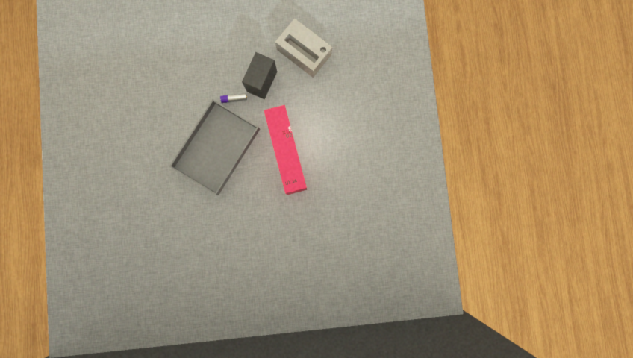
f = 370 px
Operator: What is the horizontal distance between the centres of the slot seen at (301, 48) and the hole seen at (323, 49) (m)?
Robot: 0.041 meters
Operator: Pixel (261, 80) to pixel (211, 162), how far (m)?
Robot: 0.187 meters
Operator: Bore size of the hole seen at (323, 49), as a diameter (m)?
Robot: 0.012 meters
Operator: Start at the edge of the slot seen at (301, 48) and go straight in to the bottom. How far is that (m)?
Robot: 0.026 meters
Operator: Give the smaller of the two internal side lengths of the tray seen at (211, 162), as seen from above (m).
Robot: 0.099 meters
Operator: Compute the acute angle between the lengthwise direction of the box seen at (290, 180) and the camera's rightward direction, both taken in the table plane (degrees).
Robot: 75°
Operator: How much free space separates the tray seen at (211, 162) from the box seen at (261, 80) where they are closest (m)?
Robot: 0.051 meters
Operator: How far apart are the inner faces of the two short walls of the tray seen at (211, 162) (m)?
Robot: 0.149 meters
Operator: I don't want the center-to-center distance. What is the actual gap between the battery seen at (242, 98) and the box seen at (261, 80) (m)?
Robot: 0.005 meters
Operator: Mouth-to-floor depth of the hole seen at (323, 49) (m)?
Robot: 0.011 meters
